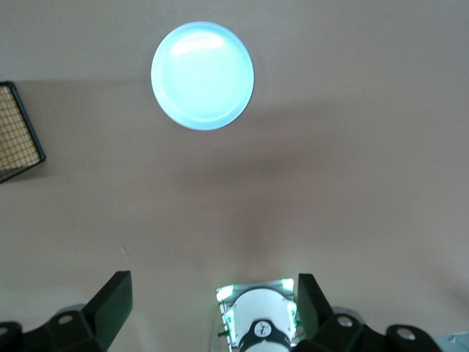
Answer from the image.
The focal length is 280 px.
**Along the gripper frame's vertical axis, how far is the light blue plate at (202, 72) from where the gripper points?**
The up/down move of the end effector in its own frame that lines it up with the light blue plate at (202, 72) is 21.0 cm up.

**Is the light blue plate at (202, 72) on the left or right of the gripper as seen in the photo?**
The light blue plate at (202, 72) lies to the gripper's left.

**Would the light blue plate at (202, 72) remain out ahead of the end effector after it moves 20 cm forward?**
Yes

